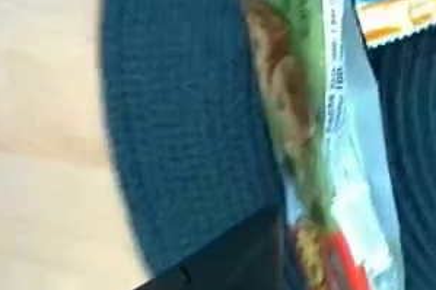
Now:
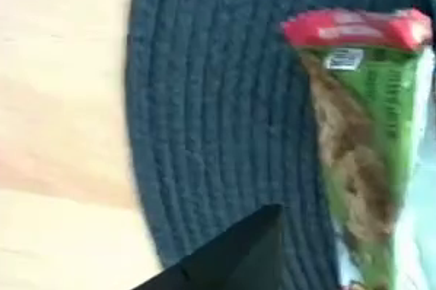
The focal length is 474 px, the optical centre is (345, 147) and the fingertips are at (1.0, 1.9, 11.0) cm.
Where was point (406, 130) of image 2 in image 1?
[315, 27]
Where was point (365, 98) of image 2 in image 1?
[283, 11]
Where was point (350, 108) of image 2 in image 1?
[274, 25]
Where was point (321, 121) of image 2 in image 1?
[256, 49]
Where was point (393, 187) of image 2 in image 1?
[313, 87]
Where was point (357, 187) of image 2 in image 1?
[285, 100]
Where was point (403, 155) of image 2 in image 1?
[315, 53]
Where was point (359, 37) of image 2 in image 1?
out of view
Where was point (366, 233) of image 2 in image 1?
[297, 148]
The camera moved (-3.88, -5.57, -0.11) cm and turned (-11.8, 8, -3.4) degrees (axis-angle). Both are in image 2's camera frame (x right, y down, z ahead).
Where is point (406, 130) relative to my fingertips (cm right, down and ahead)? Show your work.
In image 1: (315, 27)
Lens distortion: small
Corrected for the turn = (315, 27) rotated by (11.8, -8, 3.4) degrees = (253, -92)
Parallax in y = -92 - 130 = -222 px
Pixels from centre = -92 - 147 = -239 px
Depth = (focal length * move down - pixels from centre * move ahead) / parallax = (474 * (-5.57) - (-239) * (-0.11)) / (-222) = (-2640.18 - 26.29) / (-222) = -2666.47 / (-222) = 12.0 cm
Right of the camera = (x - centre x) * depth / focal length = (406 - 345) * 12.0 / 474 = 1.5 cm
Down from the camera = (y - centre y) * depth / focal length = (130 - 147) * 12.0 / 474 = -0.4 cm
From the fingertips = (right, down, depth) - fingertips = (1.5, -0.4, 12.0) - (1.0, 1.9, 11.0) = (0.5, -2.3, 1.0) cm
Is that point where the fingertips would close? no
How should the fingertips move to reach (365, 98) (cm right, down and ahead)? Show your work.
In image 1: (283, 11)
Lens distortion: small
Corrected for the turn = (283, 11) rotated by (11.8, -8, 3.4) degrees = (217, -115)
Parallax in y = -115 - 98 = -213 px
Pixels from centre = -115 - 147 = -262 px
Depth = (focal length * move down - pixels from centre * move ahead) / parallax = (474 * (-5.57) - (-262) * (-0.11)) / (-213) = (-2640.18 - 28.82) / (-213) = -2669 / (-213) = 12.5 cm
Right of the camera = (x - centre x) * depth / focal length = (365 - 345) * 12.5 / 474 = 0.5 cm
Down from the camera = (y - centre y) * depth / focal length = (98 - 147) * 12.5 / 474 = -1.3 cm
From the fingertips = (right, down, depth) - fingertips = (0.5, -1.3, 12.5) - (1.0, 1.9, 11.0) = (-0.5, -3.2, 1.5) cm
Is that point where the fingertips would close? no
